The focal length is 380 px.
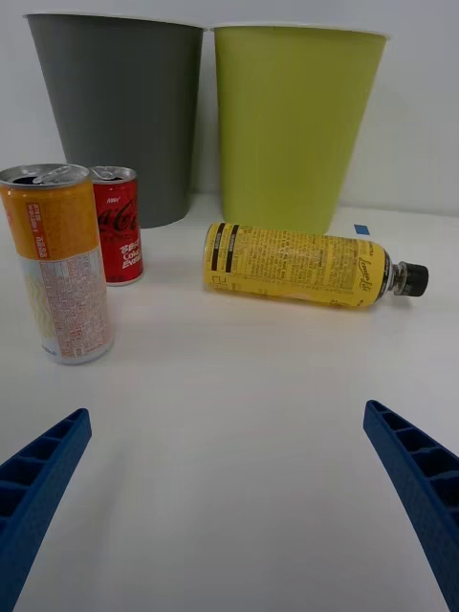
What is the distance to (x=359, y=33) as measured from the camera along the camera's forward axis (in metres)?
0.364

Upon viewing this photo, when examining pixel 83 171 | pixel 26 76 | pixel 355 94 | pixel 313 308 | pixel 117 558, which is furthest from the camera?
pixel 26 76

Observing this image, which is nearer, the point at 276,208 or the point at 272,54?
the point at 272,54

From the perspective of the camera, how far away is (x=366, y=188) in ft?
2.021

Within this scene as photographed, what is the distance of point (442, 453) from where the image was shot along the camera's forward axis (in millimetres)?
111

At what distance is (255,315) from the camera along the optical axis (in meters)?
0.347

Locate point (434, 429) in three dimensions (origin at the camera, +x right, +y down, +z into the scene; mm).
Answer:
(137, 82, 247)

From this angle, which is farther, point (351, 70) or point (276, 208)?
point (276, 208)

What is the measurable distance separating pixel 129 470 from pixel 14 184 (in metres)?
0.171

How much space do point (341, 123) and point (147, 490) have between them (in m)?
0.414

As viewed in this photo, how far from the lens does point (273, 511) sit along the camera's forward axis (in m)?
0.197

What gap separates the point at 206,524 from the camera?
189 mm

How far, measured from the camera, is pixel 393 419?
0.133 metres

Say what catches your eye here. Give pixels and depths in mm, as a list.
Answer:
- yellow-label bottle [299,265]: 334 mm
- red can [119,225]: 343 mm
- light green bin [292,124]: 409 mm
- gray bin [117,117]: 404 mm
- orange can [59,261]: 231 mm

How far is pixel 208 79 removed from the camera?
0.526 meters

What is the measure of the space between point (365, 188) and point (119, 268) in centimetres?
44.7

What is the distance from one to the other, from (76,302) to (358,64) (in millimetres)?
367

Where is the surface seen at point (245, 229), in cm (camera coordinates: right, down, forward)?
(1.6, -7.3, 35.2)
